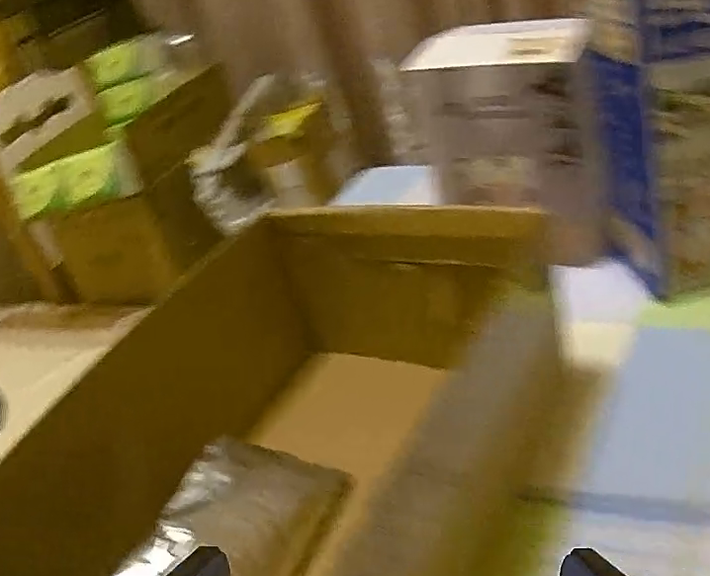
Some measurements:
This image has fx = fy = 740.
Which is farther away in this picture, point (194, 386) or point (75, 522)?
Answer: point (194, 386)
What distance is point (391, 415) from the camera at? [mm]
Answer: around 501 mm
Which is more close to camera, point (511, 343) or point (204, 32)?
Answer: point (511, 343)
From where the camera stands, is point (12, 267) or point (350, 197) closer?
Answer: point (350, 197)
